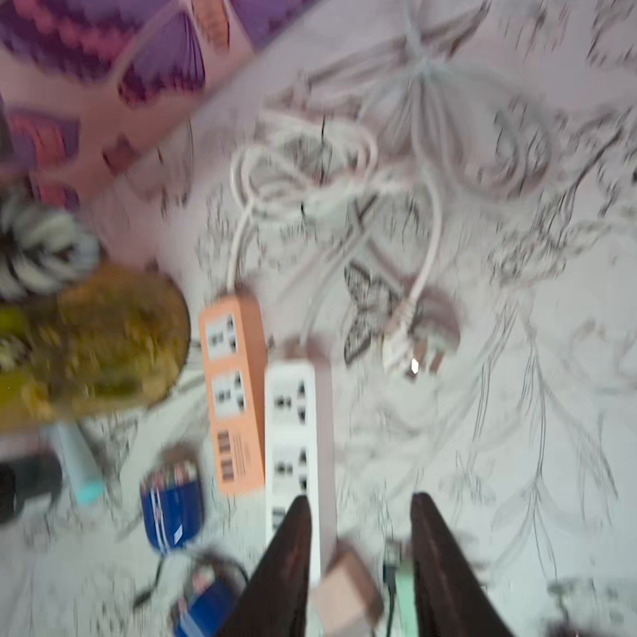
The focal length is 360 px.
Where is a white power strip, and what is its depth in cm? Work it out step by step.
Location: (300, 428)
Edges: (265, 472), (333, 471)
Apparent span = sqrt((333 - 265)^2 + (472 - 471)^2) = 68 px
Real span: about 5.6 cm
Distance = focal length * real span / apparent span = 360 * 5.6 / 68 = 29.6 cm
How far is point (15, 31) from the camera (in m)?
0.32
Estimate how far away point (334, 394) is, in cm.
31.5
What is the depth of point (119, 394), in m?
0.33
